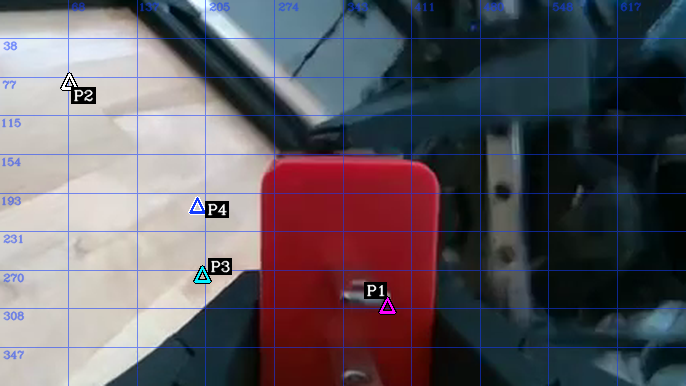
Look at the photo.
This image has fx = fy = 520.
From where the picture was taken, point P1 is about 8.7 cm away.
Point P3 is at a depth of 33.9 cm.
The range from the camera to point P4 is 38.4 cm.
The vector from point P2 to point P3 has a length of 18.7 cm.
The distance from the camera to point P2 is 37.7 cm.
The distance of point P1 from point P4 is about 32.0 cm.
